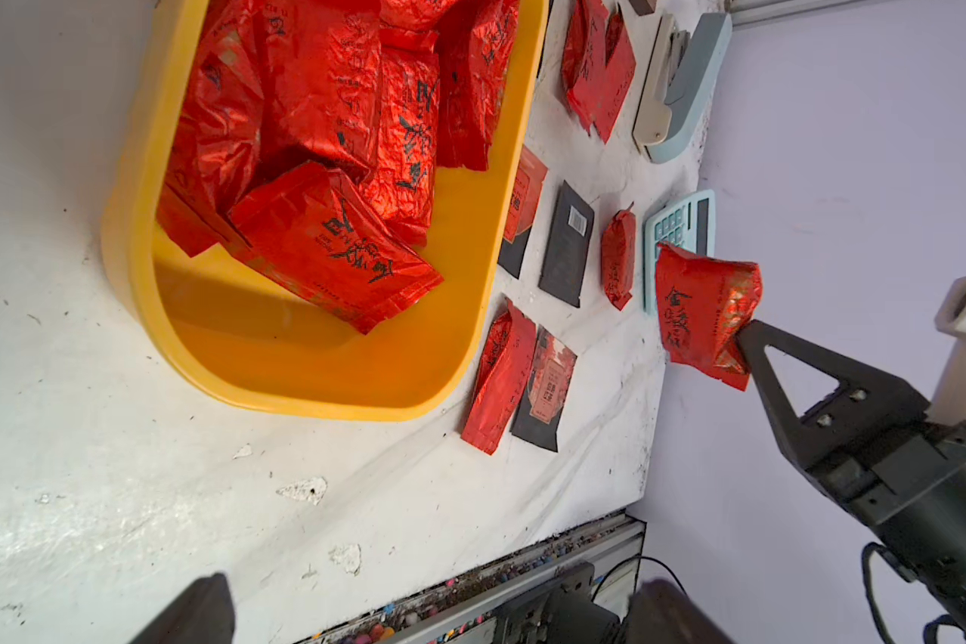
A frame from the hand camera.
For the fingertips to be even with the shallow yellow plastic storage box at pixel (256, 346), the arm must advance 13.4 centimetres.
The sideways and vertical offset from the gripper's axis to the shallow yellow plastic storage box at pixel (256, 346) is 8.0 centimetres left and 2.4 centimetres down.
